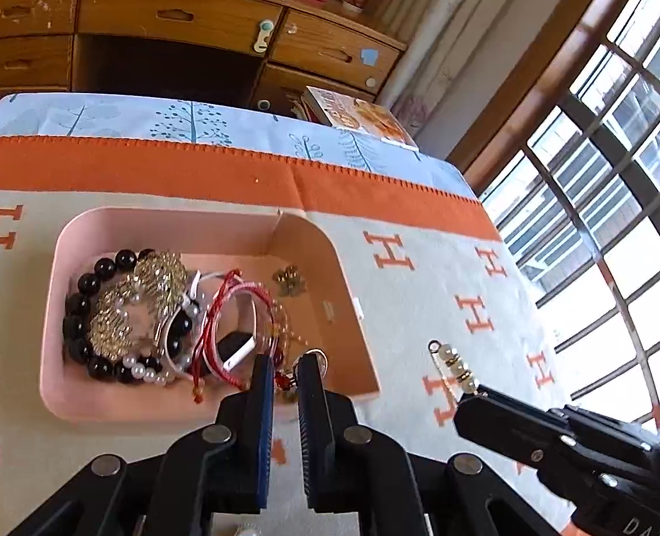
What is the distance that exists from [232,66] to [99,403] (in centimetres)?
88.7

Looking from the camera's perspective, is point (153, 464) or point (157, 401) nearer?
point (153, 464)

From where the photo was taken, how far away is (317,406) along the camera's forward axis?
95mm

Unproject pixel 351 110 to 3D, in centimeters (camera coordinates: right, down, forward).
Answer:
(5.8, -35.5, 75.2)

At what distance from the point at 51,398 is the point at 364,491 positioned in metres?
0.143

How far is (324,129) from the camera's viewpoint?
17.27 inches

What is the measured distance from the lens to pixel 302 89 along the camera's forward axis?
2.897ft

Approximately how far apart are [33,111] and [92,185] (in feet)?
0.497

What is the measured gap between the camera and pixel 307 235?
250 mm

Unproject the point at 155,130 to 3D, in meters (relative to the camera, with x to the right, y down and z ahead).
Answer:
(-0.170, -0.140, 0.306)

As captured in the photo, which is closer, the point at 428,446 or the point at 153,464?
the point at 153,464

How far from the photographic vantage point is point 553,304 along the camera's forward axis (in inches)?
28.14

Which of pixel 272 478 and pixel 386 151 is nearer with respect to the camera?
pixel 272 478

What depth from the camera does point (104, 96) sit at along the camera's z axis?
1.004 ft

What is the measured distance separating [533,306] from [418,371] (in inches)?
10.05

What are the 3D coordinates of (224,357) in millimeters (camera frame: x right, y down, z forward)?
(-59, 51, 192)

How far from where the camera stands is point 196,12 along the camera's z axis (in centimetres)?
62.8

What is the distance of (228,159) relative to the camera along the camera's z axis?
1.046 ft

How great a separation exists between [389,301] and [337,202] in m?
0.113

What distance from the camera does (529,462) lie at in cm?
10.6

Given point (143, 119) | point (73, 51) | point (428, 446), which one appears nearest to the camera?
point (428, 446)

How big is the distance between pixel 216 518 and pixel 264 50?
3.014 ft

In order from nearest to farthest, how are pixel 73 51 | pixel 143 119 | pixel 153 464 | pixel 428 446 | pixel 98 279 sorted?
pixel 153 464, pixel 98 279, pixel 428 446, pixel 143 119, pixel 73 51
